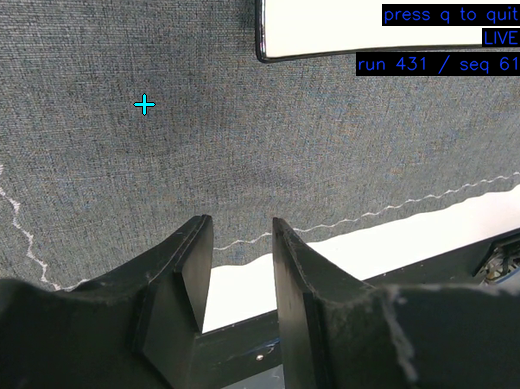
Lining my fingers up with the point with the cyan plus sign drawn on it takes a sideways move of 2 inches left.
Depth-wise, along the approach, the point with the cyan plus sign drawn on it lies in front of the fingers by 2 inches.
